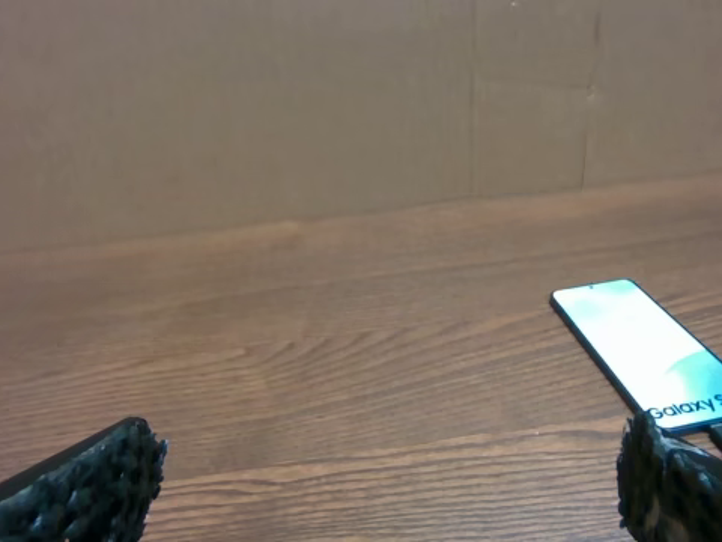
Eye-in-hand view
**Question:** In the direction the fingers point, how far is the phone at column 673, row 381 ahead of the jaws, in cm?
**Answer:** About 18.4 centimetres

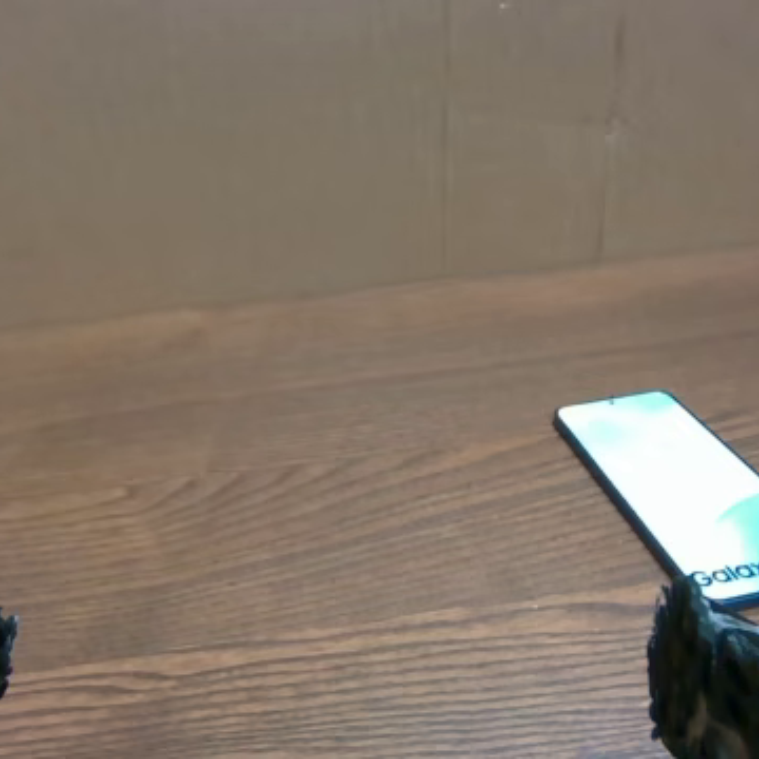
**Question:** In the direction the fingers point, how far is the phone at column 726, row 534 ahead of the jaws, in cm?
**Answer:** About 18.4 centimetres

